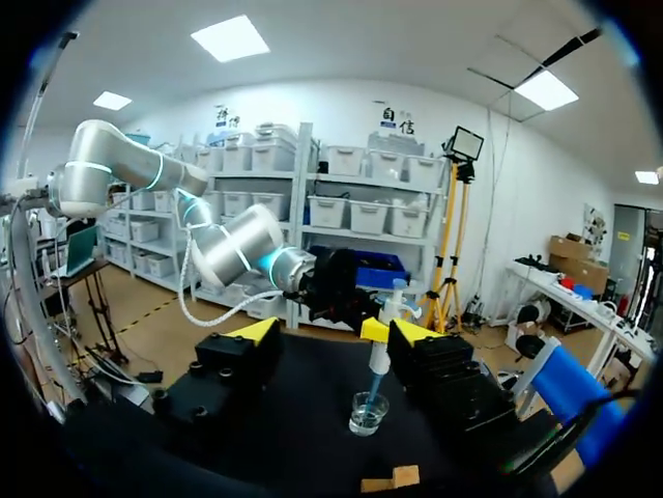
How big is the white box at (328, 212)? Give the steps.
True size: about 24.5 cm
Opposite edges: (311, 211), (343, 213)
Size in the image = sqrt((343 - 311)^2 + (213 - 211)^2) = 32 px
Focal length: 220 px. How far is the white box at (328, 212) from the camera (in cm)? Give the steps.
Distance from the camera = focal length * true size / size in the image = 220 * 24.5 / 32 = 168.4 cm
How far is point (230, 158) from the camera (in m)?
1.711
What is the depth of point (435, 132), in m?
1.970
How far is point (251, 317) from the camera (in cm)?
193.2
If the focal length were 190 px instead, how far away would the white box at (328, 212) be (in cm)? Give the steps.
Distance from the camera = focal length * true size / size in the image = 190 * 24.5 / 32 = 145.5 cm
